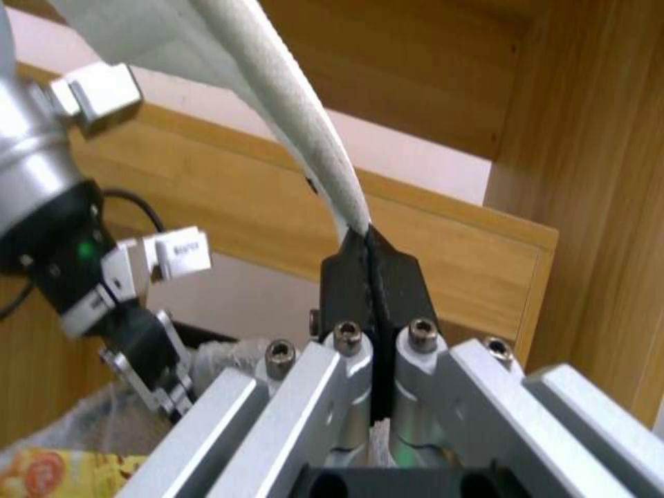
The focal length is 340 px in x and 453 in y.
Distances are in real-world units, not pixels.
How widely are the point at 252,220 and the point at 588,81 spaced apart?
1.449 ft

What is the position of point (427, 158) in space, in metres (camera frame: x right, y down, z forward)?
(0.187, -0.132, 0.661)

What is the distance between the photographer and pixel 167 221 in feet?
0.988

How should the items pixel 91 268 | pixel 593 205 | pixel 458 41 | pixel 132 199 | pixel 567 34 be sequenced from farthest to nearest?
pixel 458 41 → pixel 567 34 → pixel 593 205 → pixel 132 199 → pixel 91 268

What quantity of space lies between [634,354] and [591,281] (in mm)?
77

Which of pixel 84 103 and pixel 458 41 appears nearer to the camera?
pixel 84 103

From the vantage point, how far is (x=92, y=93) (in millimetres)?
217

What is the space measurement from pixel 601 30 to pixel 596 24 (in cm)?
1.4

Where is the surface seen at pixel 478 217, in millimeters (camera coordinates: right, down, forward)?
(136, -21, 311)

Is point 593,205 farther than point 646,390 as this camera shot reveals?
Yes

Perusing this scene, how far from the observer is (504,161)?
60.4 cm

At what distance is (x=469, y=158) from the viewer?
0.655 meters

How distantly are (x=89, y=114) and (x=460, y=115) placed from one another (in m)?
0.596

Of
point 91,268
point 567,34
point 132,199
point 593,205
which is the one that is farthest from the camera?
point 567,34

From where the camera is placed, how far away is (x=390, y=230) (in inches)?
12.16

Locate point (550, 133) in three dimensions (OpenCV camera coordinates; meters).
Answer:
(0.317, -0.125, 0.485)

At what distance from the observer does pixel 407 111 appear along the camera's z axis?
2.117ft

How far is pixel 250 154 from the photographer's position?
0.295 metres

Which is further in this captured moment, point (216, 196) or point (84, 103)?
point (216, 196)

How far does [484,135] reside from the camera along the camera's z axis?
0.642 metres

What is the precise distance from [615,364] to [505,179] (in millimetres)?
316

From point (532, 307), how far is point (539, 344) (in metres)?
0.146

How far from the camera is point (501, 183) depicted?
0.601 m
